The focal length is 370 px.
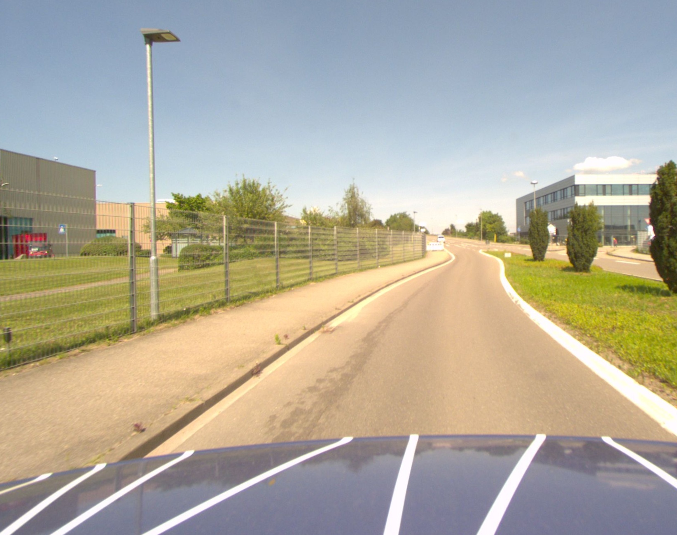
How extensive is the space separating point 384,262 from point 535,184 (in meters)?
41.6

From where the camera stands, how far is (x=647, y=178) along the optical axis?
6400 centimetres

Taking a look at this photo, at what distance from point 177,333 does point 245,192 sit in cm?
1712

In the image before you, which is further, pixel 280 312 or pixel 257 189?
pixel 257 189

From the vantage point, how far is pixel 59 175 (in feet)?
181

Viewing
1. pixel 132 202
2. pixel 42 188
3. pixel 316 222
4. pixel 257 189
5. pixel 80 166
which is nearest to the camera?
pixel 257 189

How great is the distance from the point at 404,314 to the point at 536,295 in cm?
410

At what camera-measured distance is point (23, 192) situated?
51.1 meters

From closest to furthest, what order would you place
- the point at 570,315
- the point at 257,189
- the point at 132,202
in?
the point at 570,315 → the point at 257,189 → the point at 132,202

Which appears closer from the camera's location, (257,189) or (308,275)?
(308,275)

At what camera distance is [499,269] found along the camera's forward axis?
19743 millimetres

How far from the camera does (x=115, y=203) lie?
73.1 m

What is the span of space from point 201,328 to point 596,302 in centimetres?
882

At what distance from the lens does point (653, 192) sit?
24.1ft

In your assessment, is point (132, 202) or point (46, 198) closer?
point (46, 198)

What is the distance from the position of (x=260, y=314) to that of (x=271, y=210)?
15771 mm

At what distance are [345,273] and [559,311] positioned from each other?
34.1 ft

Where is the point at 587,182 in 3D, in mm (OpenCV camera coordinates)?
(50464, -17059, 66461)

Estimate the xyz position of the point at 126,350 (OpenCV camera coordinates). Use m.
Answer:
(-3.06, 1.22, 6.52)

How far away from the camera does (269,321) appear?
323 inches

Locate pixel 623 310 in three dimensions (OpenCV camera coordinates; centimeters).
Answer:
(626, 97, 718)

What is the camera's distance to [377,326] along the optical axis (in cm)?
774

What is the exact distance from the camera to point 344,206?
4481 centimetres
